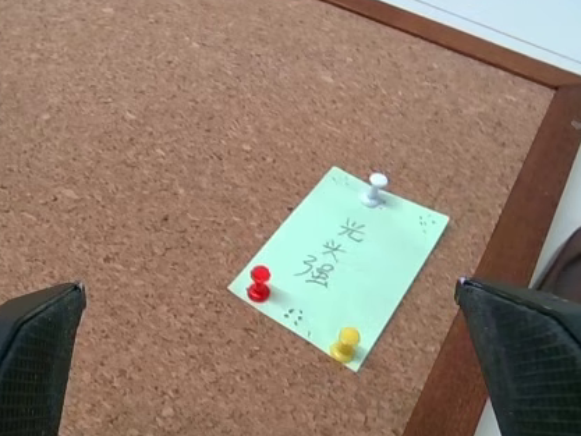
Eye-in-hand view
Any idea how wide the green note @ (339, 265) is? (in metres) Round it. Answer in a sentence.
In reality, the green note @ (339, 265) is 0.05 m wide.
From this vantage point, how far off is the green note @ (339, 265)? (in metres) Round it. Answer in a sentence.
The z-distance from the camera to the green note @ (339, 265) is 0.19 m.
